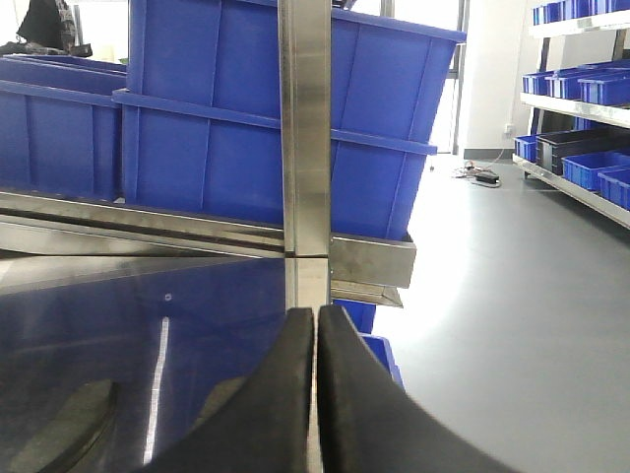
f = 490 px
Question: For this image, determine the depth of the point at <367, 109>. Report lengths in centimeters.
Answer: 70.1 centimeters

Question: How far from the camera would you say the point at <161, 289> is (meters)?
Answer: 0.569 meters

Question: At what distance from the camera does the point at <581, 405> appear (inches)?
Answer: 68.7 inches

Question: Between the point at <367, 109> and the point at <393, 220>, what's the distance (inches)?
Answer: 6.8 inches

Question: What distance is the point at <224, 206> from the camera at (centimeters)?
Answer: 74.7 centimeters

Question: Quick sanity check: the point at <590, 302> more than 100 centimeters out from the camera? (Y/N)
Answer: Y

